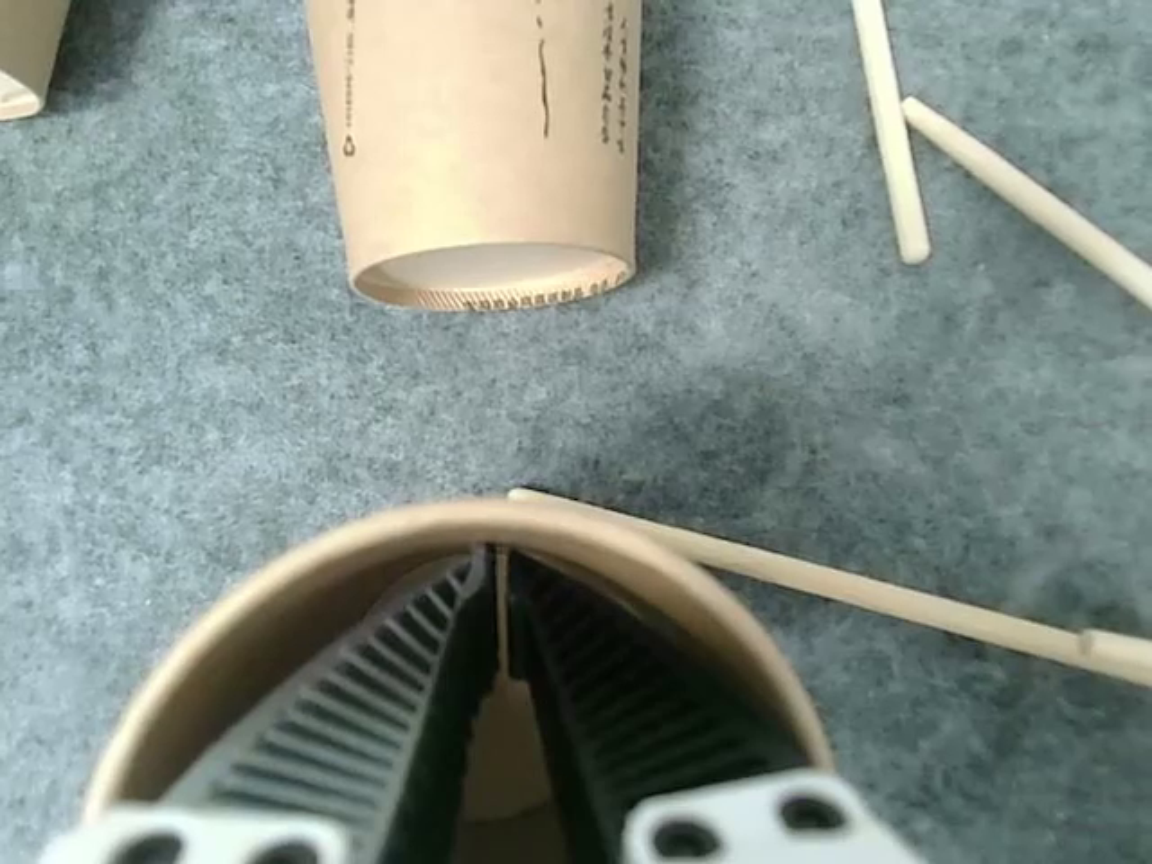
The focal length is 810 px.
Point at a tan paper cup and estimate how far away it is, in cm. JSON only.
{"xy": [481, 117], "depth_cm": 12.5}
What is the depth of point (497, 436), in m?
0.17
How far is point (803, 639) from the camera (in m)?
0.16
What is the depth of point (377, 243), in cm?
13.2
